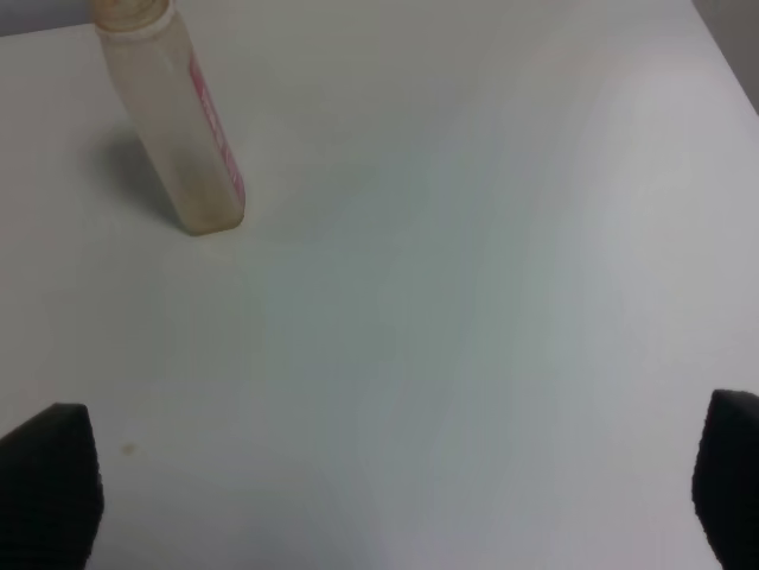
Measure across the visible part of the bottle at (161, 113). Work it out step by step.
Actual size ≈ 4.1 cm
Edge pixels: (135, 123), (209, 96)
Apparent size = √((209 − 135)² + (123 − 96)²) = 79 px
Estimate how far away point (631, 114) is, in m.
0.470
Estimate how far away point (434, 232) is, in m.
0.423
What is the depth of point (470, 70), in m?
0.511
